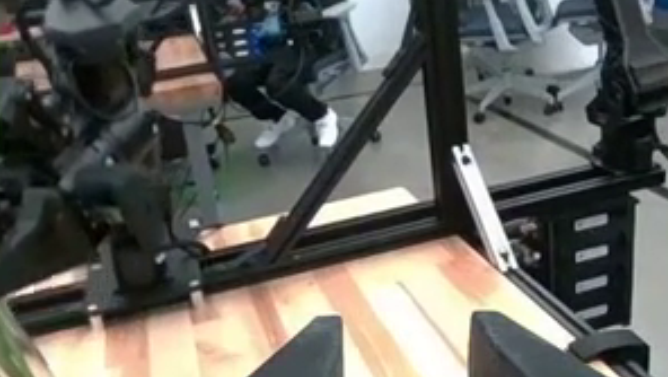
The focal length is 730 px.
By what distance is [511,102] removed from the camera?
4.289 metres

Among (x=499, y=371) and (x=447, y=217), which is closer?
(x=499, y=371)

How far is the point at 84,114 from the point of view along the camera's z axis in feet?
1.668

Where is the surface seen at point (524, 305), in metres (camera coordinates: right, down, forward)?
(0.184, 0.113, 0.698)

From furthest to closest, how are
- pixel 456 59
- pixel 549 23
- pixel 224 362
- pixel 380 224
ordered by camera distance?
pixel 549 23 > pixel 380 224 > pixel 456 59 > pixel 224 362

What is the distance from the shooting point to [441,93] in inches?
31.84

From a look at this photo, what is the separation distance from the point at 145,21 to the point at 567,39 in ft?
13.208

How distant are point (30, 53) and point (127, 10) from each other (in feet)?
0.231

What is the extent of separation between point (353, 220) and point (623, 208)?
0.342 metres

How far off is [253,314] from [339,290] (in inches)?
3.78

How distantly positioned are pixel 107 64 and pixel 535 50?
4052mm

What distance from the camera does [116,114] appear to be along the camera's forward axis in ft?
1.724

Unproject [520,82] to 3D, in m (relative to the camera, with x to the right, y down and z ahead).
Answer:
(1.095, -0.621, 4.310)

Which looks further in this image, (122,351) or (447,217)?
(447,217)

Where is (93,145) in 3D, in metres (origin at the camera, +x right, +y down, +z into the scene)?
(-0.164, -0.029, 0.504)

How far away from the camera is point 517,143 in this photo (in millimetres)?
3621

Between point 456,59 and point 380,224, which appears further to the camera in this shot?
point 380,224

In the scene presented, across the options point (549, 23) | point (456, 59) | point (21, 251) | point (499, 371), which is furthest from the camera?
point (549, 23)

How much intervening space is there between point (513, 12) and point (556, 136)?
963 mm

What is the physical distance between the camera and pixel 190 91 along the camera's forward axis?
79.28 inches

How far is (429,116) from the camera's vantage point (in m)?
0.828

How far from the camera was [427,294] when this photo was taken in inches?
29.41

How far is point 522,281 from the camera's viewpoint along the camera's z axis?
0.748 metres
